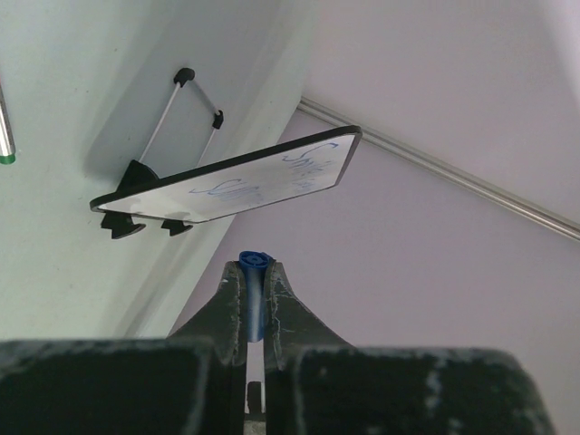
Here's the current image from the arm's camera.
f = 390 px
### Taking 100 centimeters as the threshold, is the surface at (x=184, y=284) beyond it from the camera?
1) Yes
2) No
2)

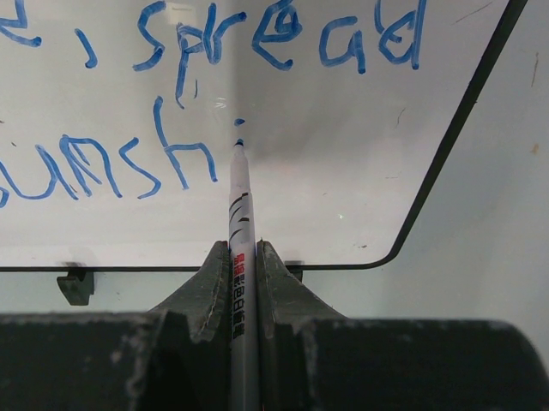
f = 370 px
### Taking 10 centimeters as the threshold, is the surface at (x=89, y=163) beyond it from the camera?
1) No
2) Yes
2)

